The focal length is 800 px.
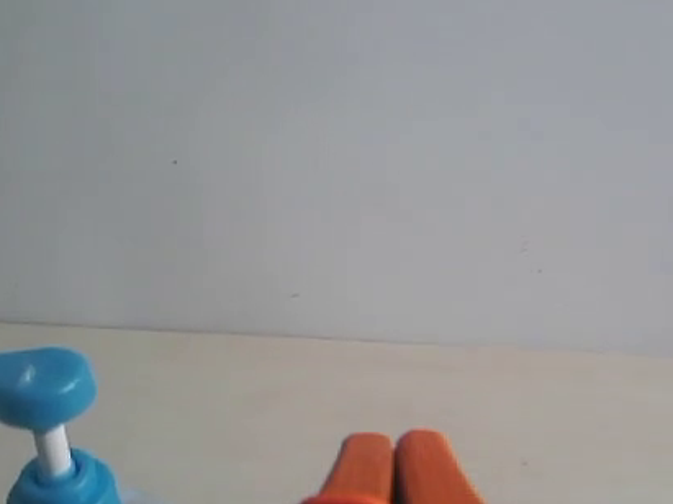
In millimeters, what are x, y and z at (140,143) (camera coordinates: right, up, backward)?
(-153, 85, -645)

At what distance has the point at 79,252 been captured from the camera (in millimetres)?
709

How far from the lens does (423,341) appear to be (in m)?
0.709

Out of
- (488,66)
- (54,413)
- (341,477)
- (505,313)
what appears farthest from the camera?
(505,313)

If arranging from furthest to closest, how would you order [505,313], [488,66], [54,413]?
[505,313]
[488,66]
[54,413]

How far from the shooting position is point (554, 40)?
0.556 metres

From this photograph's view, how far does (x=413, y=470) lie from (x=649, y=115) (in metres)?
0.536

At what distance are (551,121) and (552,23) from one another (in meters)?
0.072

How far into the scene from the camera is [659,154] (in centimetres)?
58.9

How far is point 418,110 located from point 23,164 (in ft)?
1.053

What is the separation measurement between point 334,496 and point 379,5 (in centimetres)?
50.9

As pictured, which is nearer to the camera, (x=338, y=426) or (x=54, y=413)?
(x=54, y=413)

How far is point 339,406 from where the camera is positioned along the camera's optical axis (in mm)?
643

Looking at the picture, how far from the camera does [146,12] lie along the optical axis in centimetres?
58.9

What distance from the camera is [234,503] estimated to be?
1.832ft

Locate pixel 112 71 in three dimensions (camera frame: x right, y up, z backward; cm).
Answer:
(-16.6, 13.4, -61.7)

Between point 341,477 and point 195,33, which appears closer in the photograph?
point 341,477

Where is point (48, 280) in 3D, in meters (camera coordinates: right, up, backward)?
(-0.252, -0.026, -0.729)

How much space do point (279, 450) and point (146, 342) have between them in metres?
0.190

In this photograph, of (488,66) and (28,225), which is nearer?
(488,66)

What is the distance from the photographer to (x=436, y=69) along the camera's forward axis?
0.580m

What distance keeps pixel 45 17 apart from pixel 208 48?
119 mm

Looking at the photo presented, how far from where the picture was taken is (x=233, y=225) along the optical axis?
67.3 cm
